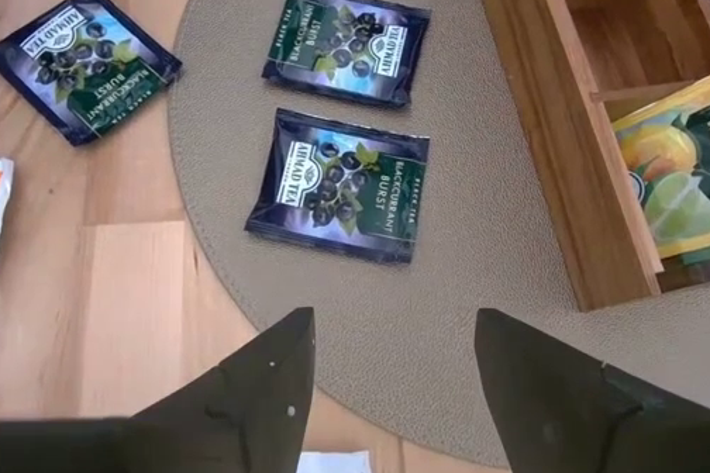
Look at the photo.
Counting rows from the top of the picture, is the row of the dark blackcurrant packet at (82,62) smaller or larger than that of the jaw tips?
Smaller.
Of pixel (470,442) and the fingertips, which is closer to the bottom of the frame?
Pixel (470,442).
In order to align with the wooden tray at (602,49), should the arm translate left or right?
Right.
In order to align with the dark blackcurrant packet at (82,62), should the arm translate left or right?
Left.
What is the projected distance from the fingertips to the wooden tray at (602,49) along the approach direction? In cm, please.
~17.1 centimetres.
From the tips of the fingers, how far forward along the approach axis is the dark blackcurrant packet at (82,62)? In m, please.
~0.144 metres.
